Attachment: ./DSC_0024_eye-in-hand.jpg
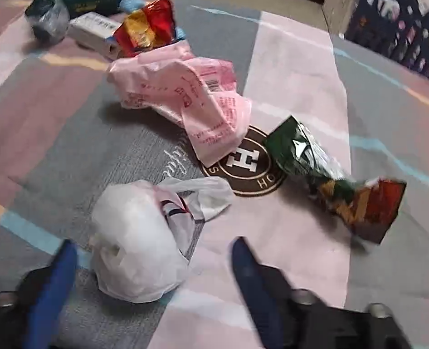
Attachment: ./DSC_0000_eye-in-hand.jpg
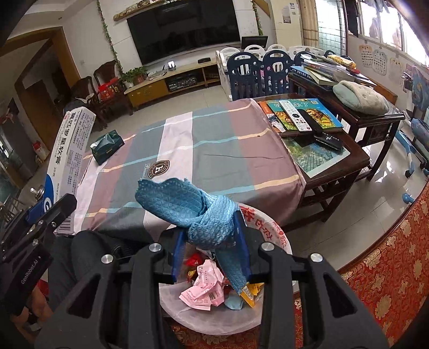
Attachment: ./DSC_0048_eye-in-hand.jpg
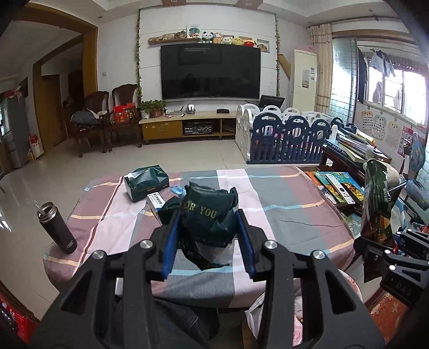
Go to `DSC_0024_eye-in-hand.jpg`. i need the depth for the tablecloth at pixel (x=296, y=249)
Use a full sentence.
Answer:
The distance between the lens and the tablecloth at pixel (x=296, y=249) is 20.7 cm.
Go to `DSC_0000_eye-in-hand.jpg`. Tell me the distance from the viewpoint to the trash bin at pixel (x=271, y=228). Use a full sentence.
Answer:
The trash bin at pixel (x=271, y=228) has a depth from the camera of 28.7 cm.
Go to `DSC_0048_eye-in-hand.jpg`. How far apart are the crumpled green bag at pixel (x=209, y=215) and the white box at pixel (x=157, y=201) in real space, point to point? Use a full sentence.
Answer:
Taking depth into account, the crumpled green bag at pixel (x=209, y=215) and the white box at pixel (x=157, y=201) are 46.0 cm apart.
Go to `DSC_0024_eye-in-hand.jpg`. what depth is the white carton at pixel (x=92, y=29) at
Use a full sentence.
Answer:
The range from the camera to the white carton at pixel (x=92, y=29) is 29.7 cm.
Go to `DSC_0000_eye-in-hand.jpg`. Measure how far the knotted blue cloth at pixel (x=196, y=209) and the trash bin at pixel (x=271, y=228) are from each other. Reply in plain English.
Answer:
Straight-line distance, the knotted blue cloth at pixel (x=196, y=209) to the trash bin at pixel (x=271, y=228): 22.2 cm.
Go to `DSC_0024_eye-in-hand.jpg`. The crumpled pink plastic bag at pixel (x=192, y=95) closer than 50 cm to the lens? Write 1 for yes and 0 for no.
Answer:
1
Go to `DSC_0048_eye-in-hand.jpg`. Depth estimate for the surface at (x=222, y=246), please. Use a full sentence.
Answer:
Looking through the camera, the surface at (x=222, y=246) is about 9.5 cm away.
